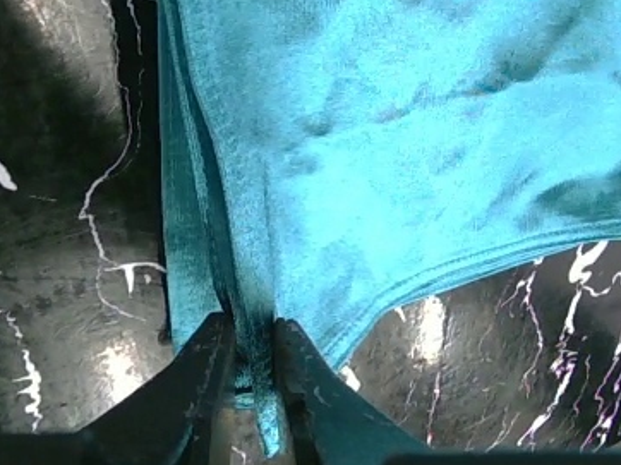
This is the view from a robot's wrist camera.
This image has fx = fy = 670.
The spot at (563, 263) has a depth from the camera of 27.2 cm.
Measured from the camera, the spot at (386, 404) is 25.3 cm away.
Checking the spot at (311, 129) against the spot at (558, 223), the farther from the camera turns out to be the spot at (558, 223).
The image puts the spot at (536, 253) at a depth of 24.3 cm.
